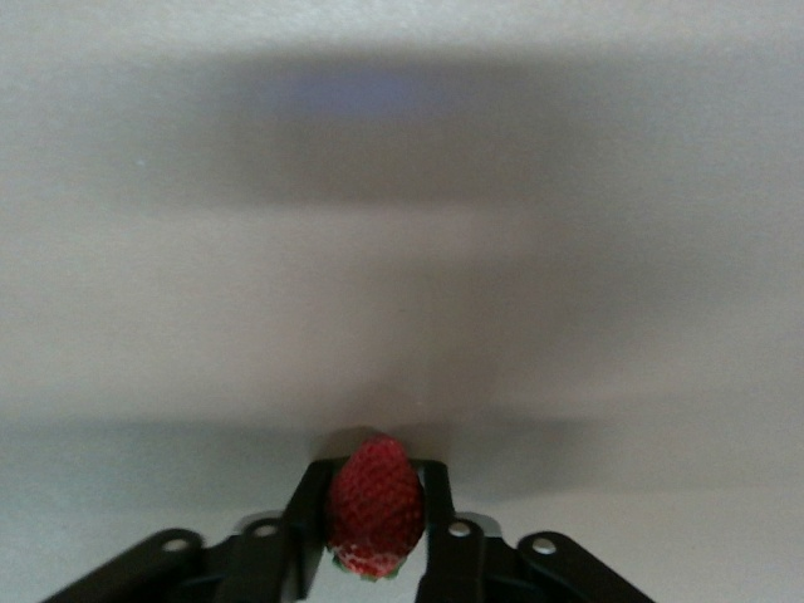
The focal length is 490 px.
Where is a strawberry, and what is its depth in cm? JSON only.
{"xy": [374, 496], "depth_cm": 13.2}
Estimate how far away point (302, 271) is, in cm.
12.2
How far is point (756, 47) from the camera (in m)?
0.099
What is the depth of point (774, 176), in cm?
11.1
